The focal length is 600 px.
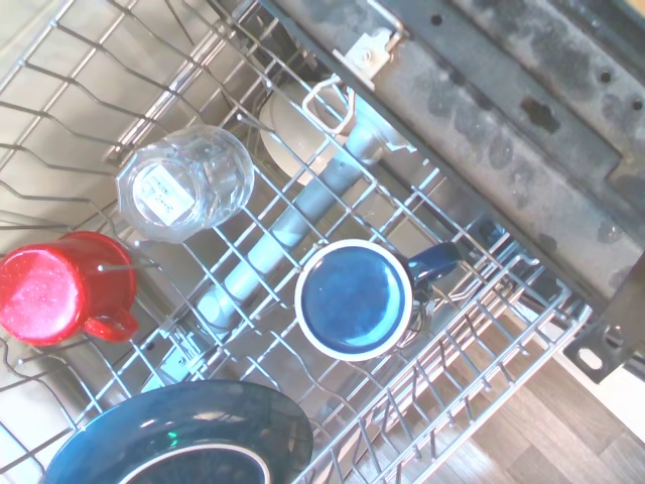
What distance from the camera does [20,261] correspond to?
464mm

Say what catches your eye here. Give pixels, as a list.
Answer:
- blue cup (354, 299)
- glass (184, 184)
